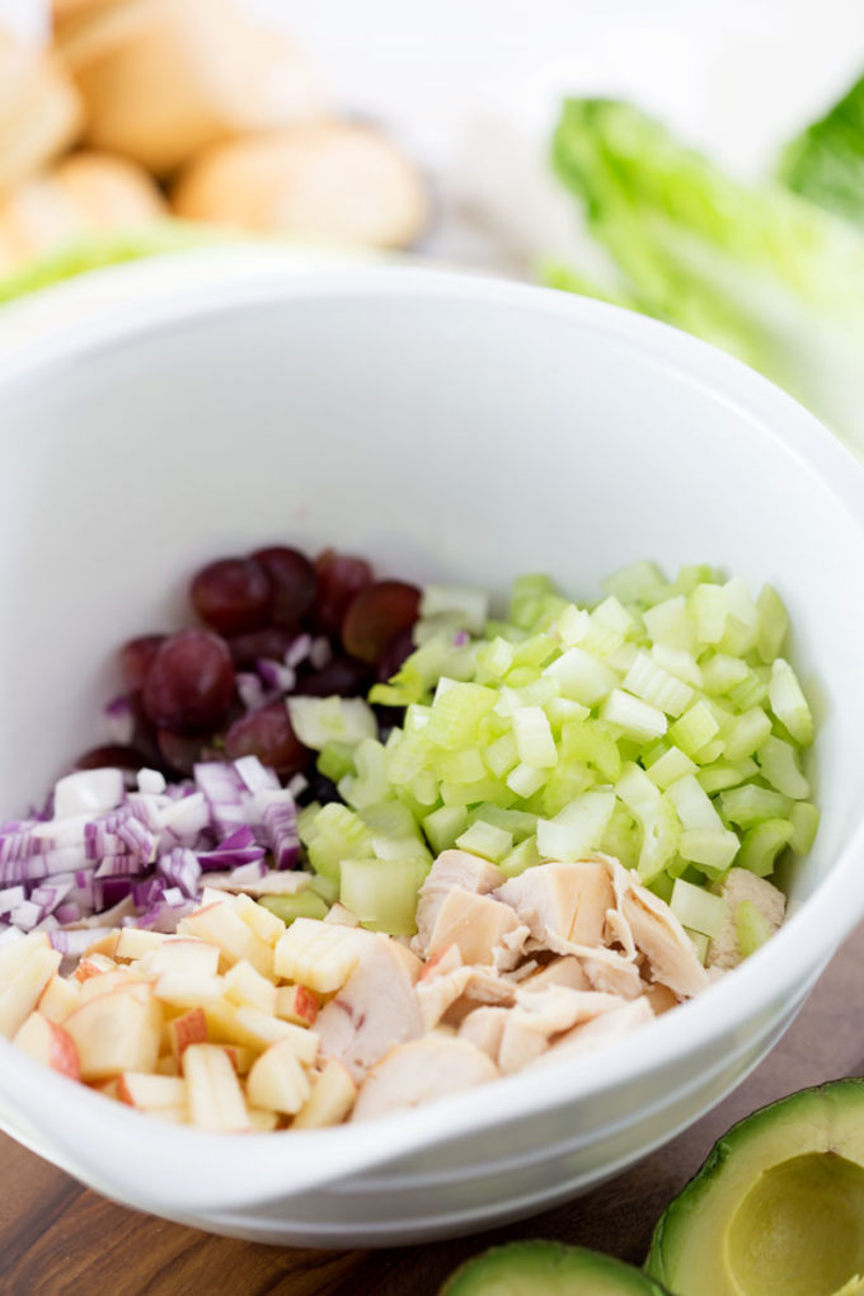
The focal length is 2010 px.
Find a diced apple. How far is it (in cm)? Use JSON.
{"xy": [117, 1032], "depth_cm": 34.8}
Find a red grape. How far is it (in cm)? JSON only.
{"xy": [189, 684], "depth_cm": 44.7}
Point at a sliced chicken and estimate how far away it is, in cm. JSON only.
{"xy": [371, 1010], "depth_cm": 36.5}
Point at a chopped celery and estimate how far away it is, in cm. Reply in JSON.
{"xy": [790, 703], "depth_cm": 39.6}
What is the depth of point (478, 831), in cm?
39.9
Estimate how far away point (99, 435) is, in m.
0.442
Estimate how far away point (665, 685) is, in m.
0.403
